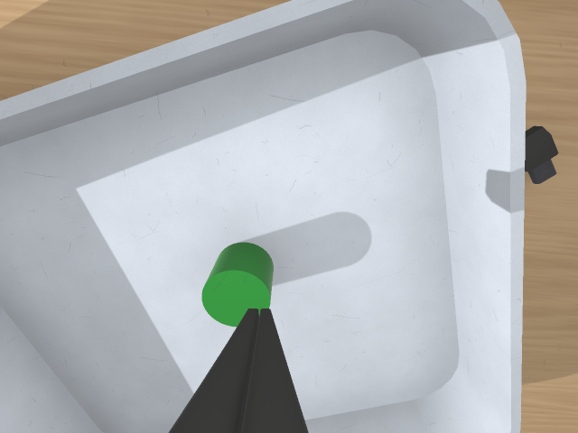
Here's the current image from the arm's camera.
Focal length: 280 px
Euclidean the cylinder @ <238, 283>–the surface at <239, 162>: 65 millimeters
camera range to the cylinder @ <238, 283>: 145 millimeters
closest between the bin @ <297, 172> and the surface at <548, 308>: The bin @ <297, 172>
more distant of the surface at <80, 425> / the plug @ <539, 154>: The surface at <80, 425>
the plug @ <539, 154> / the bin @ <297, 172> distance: 127 millimeters
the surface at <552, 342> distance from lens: 204 millimeters
